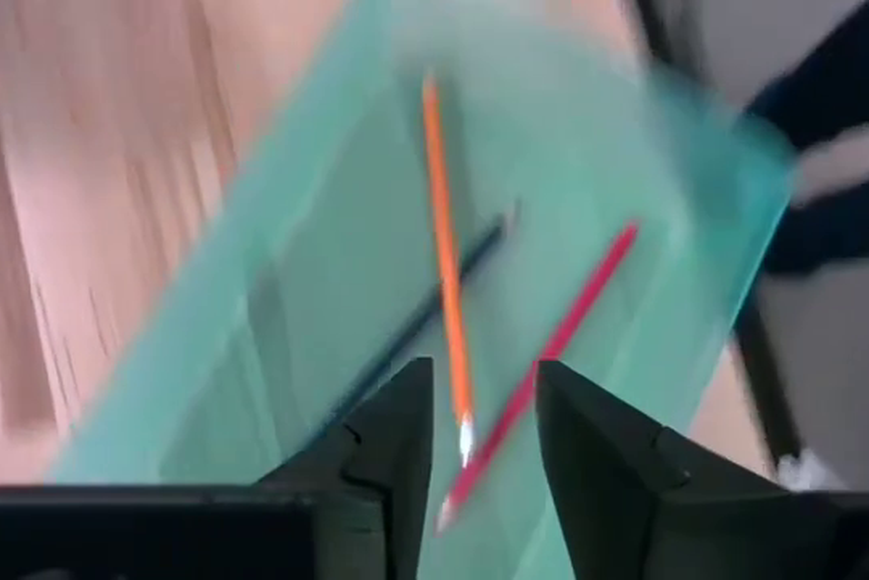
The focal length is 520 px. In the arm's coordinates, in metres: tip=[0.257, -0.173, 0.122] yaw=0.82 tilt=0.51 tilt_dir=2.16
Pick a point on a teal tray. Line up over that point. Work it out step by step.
Teal tray: at (330, 276)
Where the gripper would land: (432, 378)
Error right in the image ≈ -0.049 m
Error up in the image ≈ 0.048 m
Image right, in the arm's axes = (cos(yaw), sin(yaw)) = (cos(0.82), sin(0.82)) = (0.682, 0.731)
Image up, in the arm's axes = (-sin(yaw), cos(yaw)) = (-0.731, 0.682)
Move = error right · image right + error up · image up = -0.049 · (0.682, 0.731) + 0.048 · (-0.731, 0.682) = (-0.069, -0.003) m
Target = tip + move = (0.257, -0.173) + (-0.069, -0.003) = (0.188, -0.176) m
Length of the move = √((-0.069)² + (-0.003)²) = 0.069 m
Lined up to begin with (within 0.02 m)? 0.069 ≥ 0.02, so no
